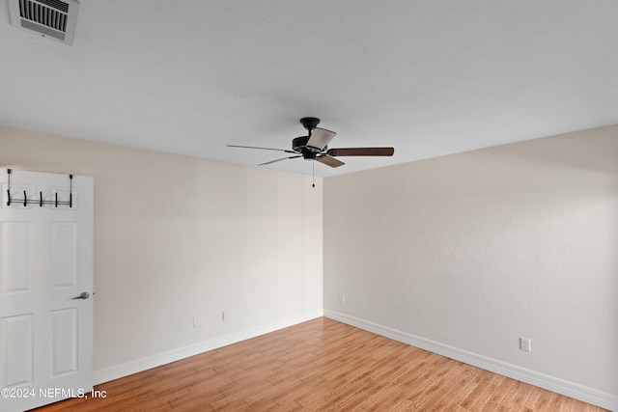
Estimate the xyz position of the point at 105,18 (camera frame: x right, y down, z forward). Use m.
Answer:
(-0.87, -0.80, 1.27)

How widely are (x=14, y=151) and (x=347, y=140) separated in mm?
3091

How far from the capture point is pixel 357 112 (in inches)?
91.1

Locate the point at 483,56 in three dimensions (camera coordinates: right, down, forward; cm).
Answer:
(92, -79, 155)

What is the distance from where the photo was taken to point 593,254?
2701 mm

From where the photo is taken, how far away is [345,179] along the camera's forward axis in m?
4.97

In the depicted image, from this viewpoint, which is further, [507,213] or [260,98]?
[507,213]

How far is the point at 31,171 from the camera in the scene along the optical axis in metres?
2.70

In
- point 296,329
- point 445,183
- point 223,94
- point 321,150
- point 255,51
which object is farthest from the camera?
point 296,329

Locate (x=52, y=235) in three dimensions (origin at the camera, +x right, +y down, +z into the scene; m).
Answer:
(-2.38, 0.28, 2.74)

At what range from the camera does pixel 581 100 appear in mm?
2117

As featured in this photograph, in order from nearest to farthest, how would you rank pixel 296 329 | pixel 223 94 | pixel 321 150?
pixel 223 94 → pixel 321 150 → pixel 296 329

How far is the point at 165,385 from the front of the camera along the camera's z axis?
9.72ft

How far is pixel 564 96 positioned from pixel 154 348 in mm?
4472

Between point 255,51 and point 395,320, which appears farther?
point 395,320

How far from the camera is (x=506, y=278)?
126 inches

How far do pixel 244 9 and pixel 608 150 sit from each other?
3.27 metres

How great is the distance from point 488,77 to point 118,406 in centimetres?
384

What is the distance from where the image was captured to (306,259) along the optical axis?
507cm

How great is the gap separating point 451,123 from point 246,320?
11.7 feet

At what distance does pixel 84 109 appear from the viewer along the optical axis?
7.39ft

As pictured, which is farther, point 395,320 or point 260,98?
point 395,320

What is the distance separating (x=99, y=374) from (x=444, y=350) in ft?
12.6
